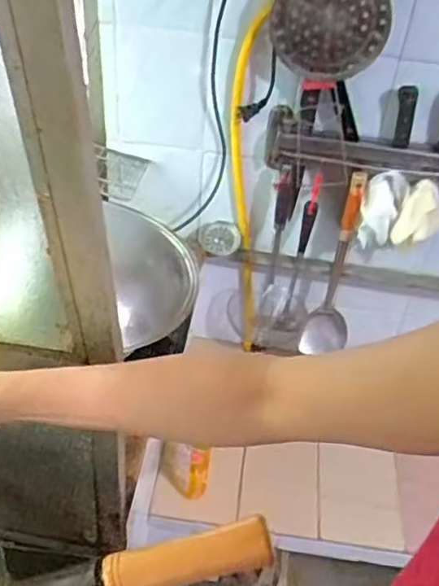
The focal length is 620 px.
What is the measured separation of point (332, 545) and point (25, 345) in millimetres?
730

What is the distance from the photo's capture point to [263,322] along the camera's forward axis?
4.172 feet

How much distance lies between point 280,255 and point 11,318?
2.314ft

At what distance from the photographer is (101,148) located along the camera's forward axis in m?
1.104

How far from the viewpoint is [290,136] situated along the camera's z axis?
1.032 m

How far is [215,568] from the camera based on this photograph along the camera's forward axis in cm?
44.5

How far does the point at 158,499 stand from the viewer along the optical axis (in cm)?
106.1

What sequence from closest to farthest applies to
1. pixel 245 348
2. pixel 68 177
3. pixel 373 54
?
pixel 68 177, pixel 373 54, pixel 245 348

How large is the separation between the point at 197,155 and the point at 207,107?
89 millimetres

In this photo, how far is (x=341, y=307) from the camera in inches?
48.29

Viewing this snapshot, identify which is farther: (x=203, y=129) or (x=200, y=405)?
(x=203, y=129)

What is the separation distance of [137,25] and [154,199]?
11.41 inches

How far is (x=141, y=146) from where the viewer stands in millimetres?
1116

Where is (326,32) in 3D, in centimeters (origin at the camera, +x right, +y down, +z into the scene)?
(15.3, -37.3, 92.0)

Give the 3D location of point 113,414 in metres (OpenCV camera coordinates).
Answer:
(-0.077, 0.088, 0.448)

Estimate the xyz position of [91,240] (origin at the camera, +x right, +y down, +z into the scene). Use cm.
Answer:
(-9.1, -3.7, 44.9)

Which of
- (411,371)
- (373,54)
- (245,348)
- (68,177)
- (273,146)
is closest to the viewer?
(411,371)

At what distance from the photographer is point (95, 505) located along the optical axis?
709 millimetres

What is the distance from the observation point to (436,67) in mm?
952

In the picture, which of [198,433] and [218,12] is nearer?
[198,433]

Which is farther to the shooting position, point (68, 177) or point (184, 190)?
point (184, 190)

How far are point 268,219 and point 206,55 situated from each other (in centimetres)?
29.2

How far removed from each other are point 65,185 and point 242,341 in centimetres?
94.8
